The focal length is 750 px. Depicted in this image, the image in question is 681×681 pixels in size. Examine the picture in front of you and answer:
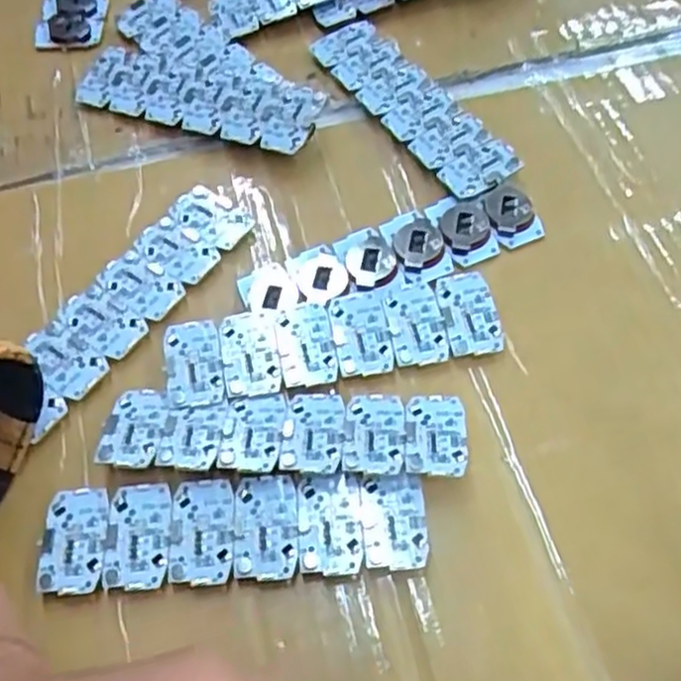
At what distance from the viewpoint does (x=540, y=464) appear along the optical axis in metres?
0.23

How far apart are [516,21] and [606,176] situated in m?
0.09

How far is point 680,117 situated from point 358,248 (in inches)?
5.64

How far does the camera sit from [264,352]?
0.793 ft

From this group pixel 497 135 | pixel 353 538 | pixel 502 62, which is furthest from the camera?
pixel 502 62

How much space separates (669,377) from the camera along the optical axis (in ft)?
0.78

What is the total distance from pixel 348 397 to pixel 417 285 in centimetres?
4.6

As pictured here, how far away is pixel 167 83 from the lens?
30.5 cm

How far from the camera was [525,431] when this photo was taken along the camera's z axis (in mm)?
232

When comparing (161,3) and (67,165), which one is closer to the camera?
(67,165)

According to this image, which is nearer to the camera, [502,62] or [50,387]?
[50,387]

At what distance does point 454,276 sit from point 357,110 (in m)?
0.10

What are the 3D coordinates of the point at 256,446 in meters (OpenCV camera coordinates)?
(-0.025, 0.031, 0.223)

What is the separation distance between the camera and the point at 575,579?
207mm

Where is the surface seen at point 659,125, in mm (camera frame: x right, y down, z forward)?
(125, -84, 292)

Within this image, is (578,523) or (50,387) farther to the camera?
(50,387)

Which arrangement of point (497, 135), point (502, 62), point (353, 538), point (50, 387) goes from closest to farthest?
1. point (353, 538)
2. point (50, 387)
3. point (497, 135)
4. point (502, 62)

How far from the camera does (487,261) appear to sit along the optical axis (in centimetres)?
26.3

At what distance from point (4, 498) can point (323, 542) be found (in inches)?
3.80

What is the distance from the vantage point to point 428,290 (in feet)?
0.82

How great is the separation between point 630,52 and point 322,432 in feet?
0.71

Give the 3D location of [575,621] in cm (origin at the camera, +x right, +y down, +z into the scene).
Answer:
(6.3, 7.5, 20.2)

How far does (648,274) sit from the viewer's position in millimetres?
257
